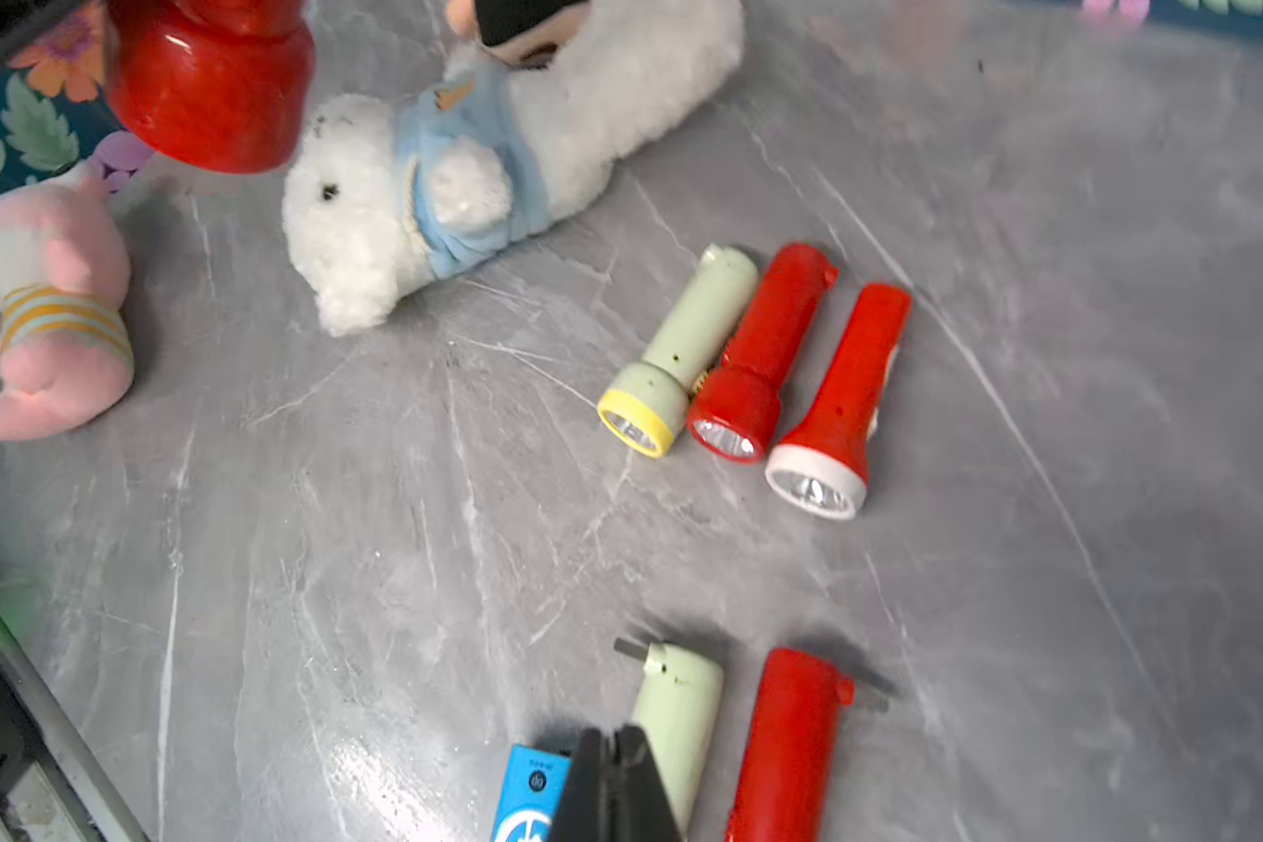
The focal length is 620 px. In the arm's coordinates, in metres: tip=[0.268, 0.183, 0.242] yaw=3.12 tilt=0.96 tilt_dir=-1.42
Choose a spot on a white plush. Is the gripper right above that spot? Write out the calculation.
White plush: at (448, 183)
Where the gripper would land: (706, 759)
Error right in the image ~ -0.103 m
Error up in the image ~ 0.237 m
Image right, in the arm's axes = (cos(yaw), sin(yaw)) = (cos(3.12), sin(3.12)) = (-1.000, 0.022)
Image up, in the arm's axes = (-sin(yaw), cos(yaw)) = (-0.022, -1.000)
Move = error right * image right + error up * image up = -0.103 * (-1.000, 0.022) + 0.237 * (-0.022, -1.000) = (0.098, -0.239) m
Goal = tip + move = (0.268, 0.183) + (0.098, -0.239) = (0.366, -0.056) m
Distance to move = sqrt(0.098**2 + (-0.239)**2) = 0.258 m
Lined up (within 0.02 m)? 0.258 >= 0.02, so no
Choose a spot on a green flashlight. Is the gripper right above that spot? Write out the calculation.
Green flashlight: at (680, 725)
Where the gripper would land: (706, 759)
Error right in the image ~ -0.010 m
Error up in the image ~ 0.012 m
Image right, in the arm's axes = (cos(yaw), sin(yaw)) = (cos(3.12), sin(3.12)) = (-1.000, 0.022)
Image up, in the arm's axes = (-sin(yaw), cos(yaw)) = (-0.022, -1.000)
Move = error right * image right + error up * image up = -0.010 * (-1.000, 0.022) + 0.012 * (-0.022, -1.000) = (0.010, -0.012) m
Goal = tip + move = (0.268, 0.183) + (0.010, -0.012) = (0.278, 0.171) m
Distance to move = sqrt(0.010**2 + (-0.012)**2) = 0.016 m
Lined up (within 0.02 m)? 0.016 < 0.02, so yes
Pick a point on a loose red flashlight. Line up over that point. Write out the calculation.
Loose red flashlight: at (787, 781)
Where the gripper would land: (706, 759)
Error right in the image ~ 0.032 m
Error up in the image ~ -0.007 m
Image right, in the arm's axes = (cos(yaw), sin(yaw)) = (cos(3.12), sin(3.12)) = (-1.000, 0.022)
Image up, in the arm's axes = (-sin(yaw), cos(yaw)) = (-0.022, -1.000)
Move = error right * image right + error up * image up = 0.032 * (-1.000, 0.022) + (-0.007) * (-0.022, -1.000) = (-0.032, 0.008) m
Goal = tip + move = (0.268, 0.183) + (-0.032, 0.008) = (0.236, 0.191) m
Distance to move = sqrt((-0.032)**2 + 0.008**2) = 0.033 m
Lined up to begin with (within 0.02 m)? 0.033 >= 0.02, so no
